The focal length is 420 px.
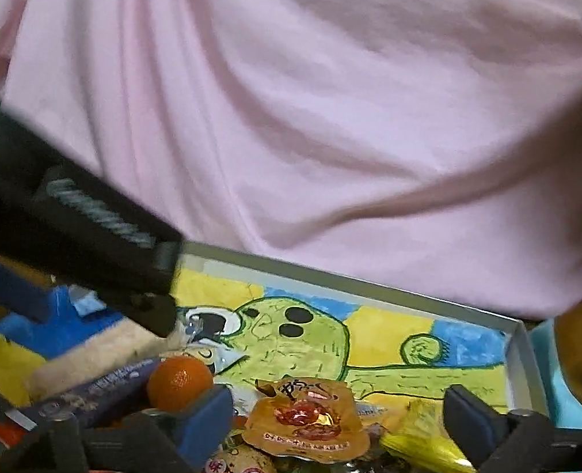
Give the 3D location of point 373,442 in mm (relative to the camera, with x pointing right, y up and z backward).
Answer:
(38, -97, -186)

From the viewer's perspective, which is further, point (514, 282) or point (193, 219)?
point (193, 219)

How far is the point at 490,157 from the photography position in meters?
0.37

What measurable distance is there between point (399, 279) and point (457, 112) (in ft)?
0.57

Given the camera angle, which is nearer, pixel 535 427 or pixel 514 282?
pixel 535 427

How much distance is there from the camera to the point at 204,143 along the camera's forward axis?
0.41 m

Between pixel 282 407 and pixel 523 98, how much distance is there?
369 mm

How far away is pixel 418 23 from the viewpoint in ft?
1.29

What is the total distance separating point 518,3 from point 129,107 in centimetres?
42.7

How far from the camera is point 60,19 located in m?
0.42

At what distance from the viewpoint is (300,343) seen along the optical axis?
32.7 centimetres

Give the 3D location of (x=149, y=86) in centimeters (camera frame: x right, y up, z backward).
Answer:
(-15.2, 16.2, -42.4)

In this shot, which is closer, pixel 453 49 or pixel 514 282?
pixel 514 282

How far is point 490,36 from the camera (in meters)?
0.39

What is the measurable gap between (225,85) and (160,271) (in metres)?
0.35

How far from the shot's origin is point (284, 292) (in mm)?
389

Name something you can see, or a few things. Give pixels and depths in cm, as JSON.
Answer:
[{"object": "yellow wrapper", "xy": [426, 443], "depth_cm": 16.8}, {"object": "orange ball", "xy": [179, 380], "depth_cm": 21.1}, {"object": "orange jelly packet", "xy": [307, 423], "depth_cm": 20.5}]

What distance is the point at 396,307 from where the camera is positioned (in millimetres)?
362
